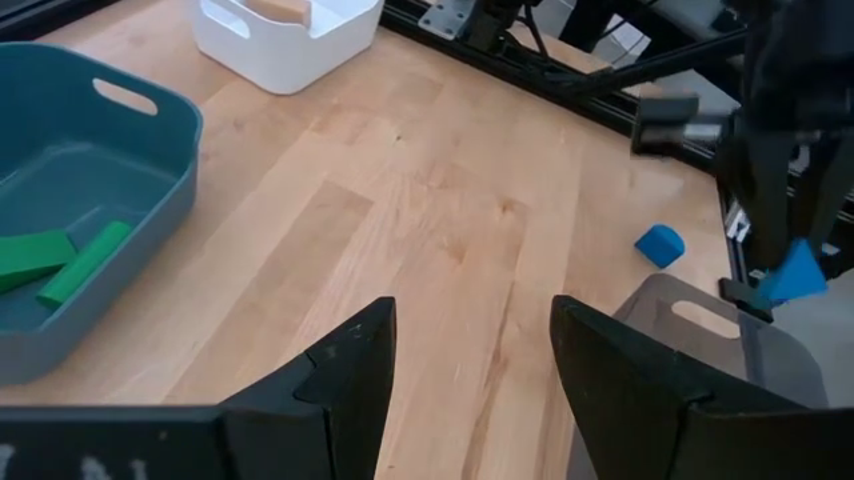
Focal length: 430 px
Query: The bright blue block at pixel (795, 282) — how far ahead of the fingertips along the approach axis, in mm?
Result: 120
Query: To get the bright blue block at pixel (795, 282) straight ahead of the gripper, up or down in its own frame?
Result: down
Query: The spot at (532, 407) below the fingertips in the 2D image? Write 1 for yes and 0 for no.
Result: 1
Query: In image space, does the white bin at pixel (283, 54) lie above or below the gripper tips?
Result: above
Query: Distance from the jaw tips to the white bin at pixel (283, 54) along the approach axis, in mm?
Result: 332
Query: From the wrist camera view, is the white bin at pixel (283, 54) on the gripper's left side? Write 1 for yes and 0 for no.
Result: 1
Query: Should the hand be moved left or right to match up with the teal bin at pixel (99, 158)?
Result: left
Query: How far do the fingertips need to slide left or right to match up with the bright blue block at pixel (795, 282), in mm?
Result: 192 right
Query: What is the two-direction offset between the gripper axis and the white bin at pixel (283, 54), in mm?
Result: 146 left; 85 up
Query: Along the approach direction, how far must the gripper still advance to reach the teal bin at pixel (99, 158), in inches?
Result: 9.4
